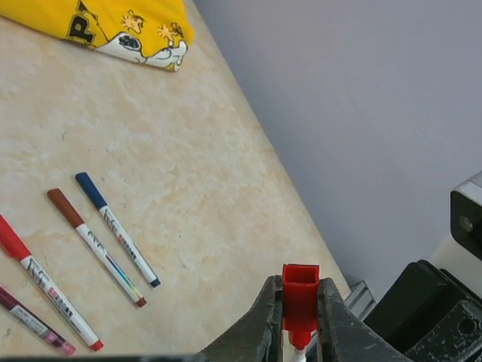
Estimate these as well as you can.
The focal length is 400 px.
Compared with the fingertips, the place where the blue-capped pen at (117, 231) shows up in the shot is higher.
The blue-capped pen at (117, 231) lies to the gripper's left.
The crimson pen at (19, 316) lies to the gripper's left.
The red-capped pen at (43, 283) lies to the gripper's left.
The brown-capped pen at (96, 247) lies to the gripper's left.
